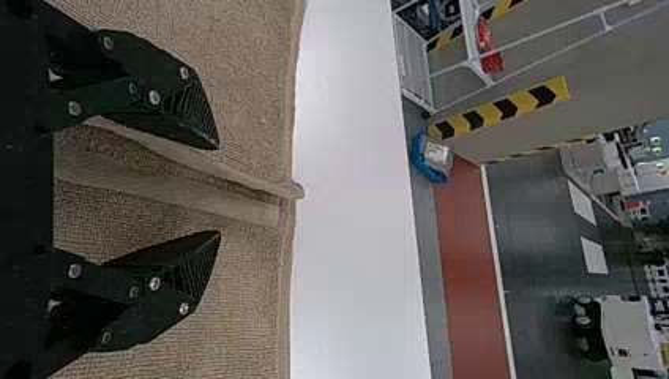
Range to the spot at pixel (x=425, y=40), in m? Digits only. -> 2.40
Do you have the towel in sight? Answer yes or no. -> Yes
